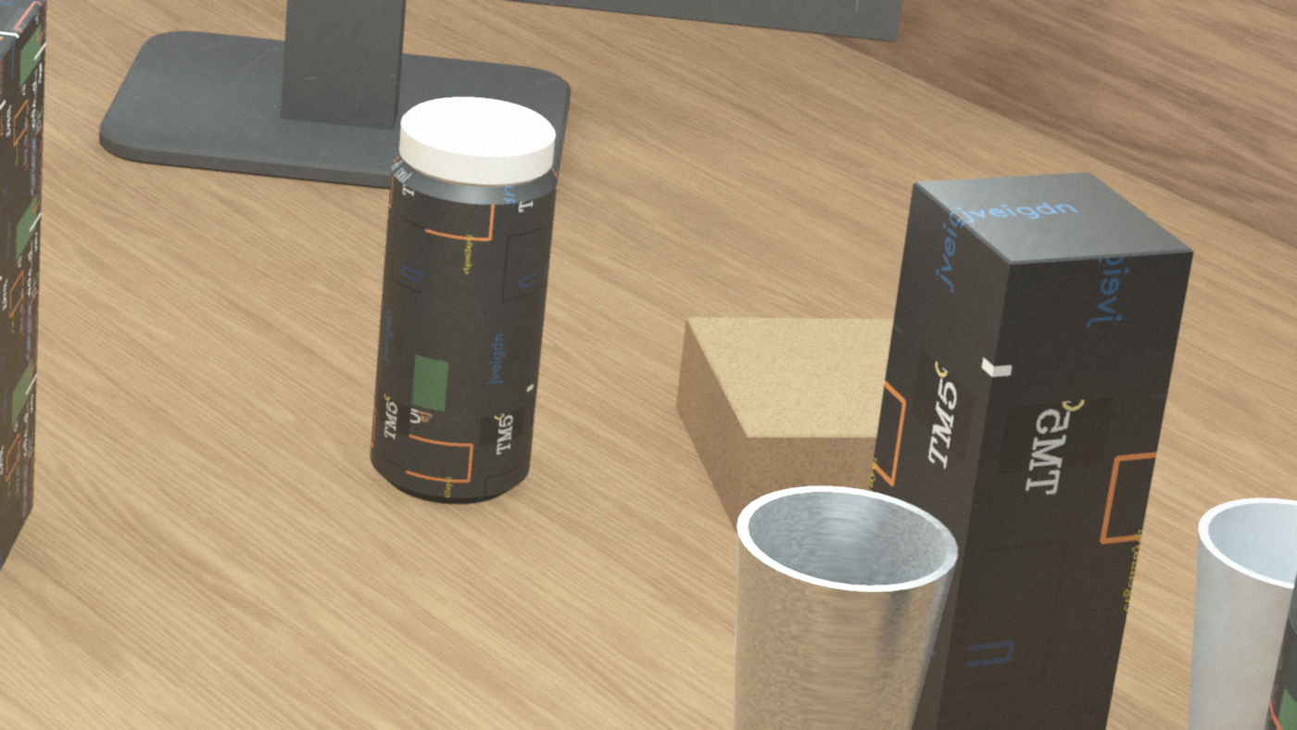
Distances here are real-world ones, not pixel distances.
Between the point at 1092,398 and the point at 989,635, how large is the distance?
8.9cm

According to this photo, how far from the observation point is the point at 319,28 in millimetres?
1575

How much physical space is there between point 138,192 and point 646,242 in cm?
23.6

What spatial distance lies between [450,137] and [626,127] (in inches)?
18.02

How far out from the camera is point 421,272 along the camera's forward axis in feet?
4.011

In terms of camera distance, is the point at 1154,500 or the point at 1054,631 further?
the point at 1154,500

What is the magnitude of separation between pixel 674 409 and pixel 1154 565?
0.213m

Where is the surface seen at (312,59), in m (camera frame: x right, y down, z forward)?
(-0.162, -0.147, 1.582)

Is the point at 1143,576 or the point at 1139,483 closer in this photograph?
the point at 1139,483

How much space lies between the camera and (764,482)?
1.259 m

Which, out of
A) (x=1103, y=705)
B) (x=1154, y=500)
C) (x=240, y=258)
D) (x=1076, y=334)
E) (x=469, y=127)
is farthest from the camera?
(x=240, y=258)

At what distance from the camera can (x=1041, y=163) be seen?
1.675 meters

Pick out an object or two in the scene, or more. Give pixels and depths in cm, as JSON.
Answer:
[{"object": "box", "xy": [1029, 433], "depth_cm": 106.3}]

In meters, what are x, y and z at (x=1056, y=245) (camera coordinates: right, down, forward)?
(0.130, -0.038, 1.048)

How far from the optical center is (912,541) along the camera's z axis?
41.28 inches

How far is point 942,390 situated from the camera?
42.51 inches

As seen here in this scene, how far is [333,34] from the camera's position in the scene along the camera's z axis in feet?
5.173

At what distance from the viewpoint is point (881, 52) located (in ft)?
5.881
